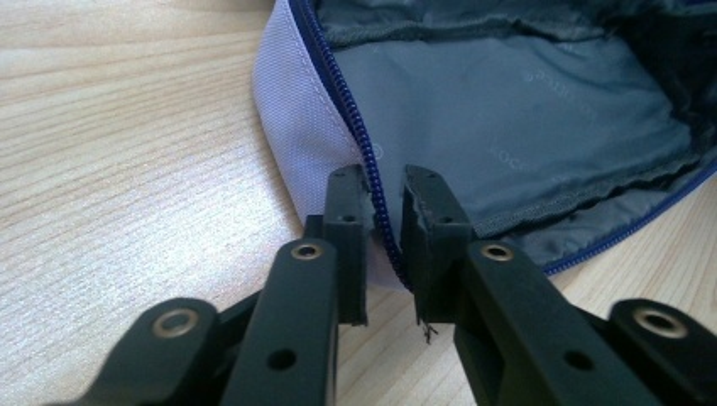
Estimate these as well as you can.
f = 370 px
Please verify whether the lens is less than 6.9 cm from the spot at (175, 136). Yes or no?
No.
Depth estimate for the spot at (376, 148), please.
Around 12.2 cm.
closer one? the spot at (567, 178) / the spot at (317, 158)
The spot at (317, 158).
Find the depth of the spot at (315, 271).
Around 6.6 cm.
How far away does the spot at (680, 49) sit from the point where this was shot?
Around 19.0 cm.
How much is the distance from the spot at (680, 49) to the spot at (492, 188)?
Around 14.8 cm.
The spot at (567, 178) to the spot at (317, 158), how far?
Around 11.2 cm.
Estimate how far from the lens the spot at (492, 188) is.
Around 13.8 cm.
